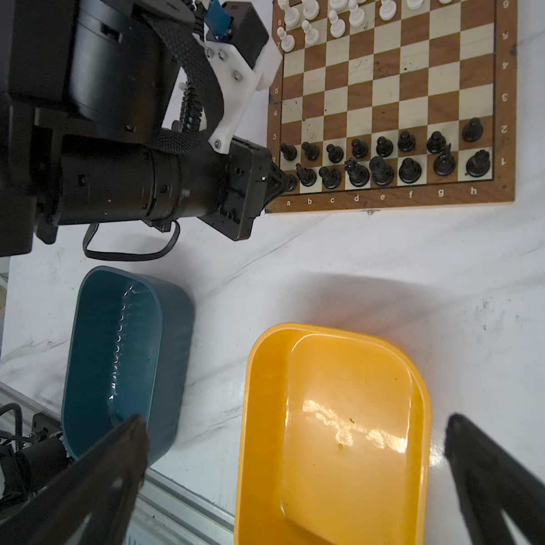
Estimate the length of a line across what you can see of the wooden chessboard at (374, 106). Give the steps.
Real size ≈ 24.0 cm
Endpoints: (268, 106), (515, 106)
Apparent size = 515 − 268 = 247 px
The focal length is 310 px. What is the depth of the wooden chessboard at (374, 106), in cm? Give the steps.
Distance from the camera = focal length × real size ÷ apparent size = 310 × 24.0 ÷ 247 = 30.1 cm
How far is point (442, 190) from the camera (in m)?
0.27
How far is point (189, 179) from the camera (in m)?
0.21
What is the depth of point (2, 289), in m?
0.67
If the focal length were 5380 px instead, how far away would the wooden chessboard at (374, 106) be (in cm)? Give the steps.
Distance from the camera = focal length × real size ÷ apparent size = 5380 × 24.0 ÷ 247 = 522.8 cm
